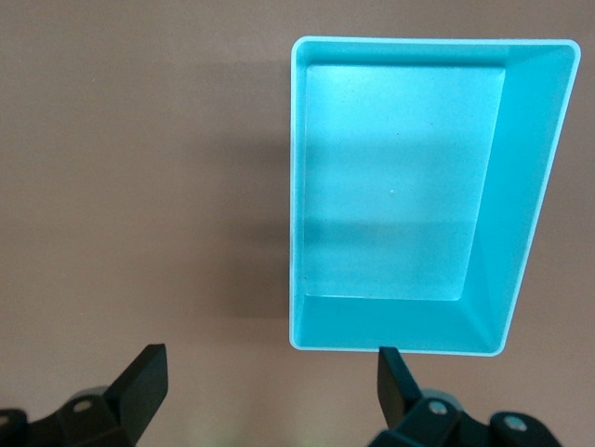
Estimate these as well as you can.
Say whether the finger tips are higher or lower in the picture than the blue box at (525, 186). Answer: lower
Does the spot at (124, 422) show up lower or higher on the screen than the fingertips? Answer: lower
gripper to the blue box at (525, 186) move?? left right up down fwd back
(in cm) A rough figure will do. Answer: 24 centimeters to the right / 7 centimeters up / 20 centimeters forward
